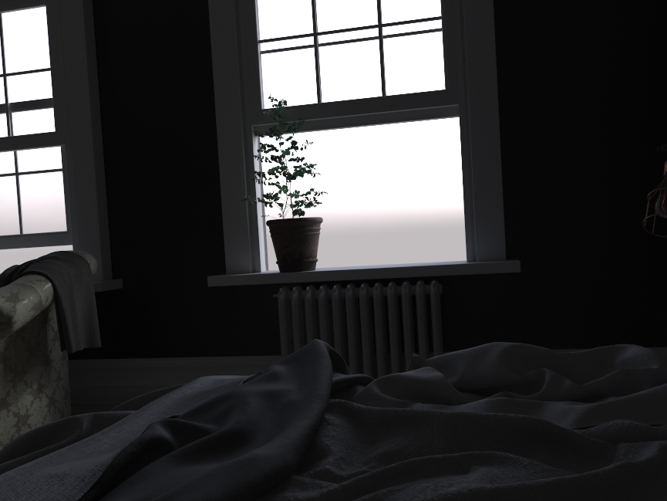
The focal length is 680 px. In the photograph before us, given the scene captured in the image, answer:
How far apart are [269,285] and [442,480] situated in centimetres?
366

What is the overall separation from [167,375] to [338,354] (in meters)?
3.08

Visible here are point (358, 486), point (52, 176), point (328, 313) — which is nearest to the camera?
point (358, 486)

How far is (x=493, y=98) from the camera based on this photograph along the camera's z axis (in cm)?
425

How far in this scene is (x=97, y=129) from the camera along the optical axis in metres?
4.88

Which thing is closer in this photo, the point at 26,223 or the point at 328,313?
the point at 328,313

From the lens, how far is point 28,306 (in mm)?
3358

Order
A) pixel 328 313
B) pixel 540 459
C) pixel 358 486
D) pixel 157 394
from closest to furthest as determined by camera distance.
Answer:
pixel 358 486, pixel 540 459, pixel 157 394, pixel 328 313

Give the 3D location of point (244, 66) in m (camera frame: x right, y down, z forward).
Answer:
(-0.59, -1.23, 4.60)

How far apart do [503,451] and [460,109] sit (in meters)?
3.32

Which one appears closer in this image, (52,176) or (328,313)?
(328,313)

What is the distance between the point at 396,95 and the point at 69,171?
2.39 m

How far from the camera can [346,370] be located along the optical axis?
209 cm

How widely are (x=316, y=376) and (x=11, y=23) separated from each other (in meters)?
4.47

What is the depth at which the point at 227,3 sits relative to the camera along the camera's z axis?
4577 mm

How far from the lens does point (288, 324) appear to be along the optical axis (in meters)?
4.41

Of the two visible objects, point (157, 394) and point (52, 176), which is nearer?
point (157, 394)

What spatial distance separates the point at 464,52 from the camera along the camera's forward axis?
4.32 metres

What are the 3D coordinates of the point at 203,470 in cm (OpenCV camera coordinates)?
(-23, 38, 118)

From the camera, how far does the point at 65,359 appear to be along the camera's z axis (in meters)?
4.04

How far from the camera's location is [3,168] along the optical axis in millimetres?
5088

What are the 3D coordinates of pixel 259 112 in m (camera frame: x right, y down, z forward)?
(-0.50, -0.92, 4.59)

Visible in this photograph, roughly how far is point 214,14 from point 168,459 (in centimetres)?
391
